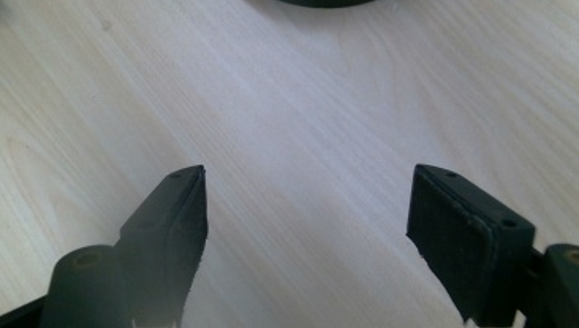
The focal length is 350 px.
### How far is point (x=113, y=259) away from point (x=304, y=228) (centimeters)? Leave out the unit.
12.2

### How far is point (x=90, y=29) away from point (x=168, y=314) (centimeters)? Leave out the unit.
18.3

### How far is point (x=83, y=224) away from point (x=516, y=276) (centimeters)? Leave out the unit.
18.9

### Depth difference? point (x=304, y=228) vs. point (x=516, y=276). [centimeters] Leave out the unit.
10.8

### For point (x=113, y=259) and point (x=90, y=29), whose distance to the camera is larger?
point (x=90, y=29)

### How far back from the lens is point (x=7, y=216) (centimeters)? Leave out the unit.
17.8

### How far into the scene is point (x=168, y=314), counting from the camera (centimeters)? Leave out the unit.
7.2

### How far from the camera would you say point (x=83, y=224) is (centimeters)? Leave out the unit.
17.8

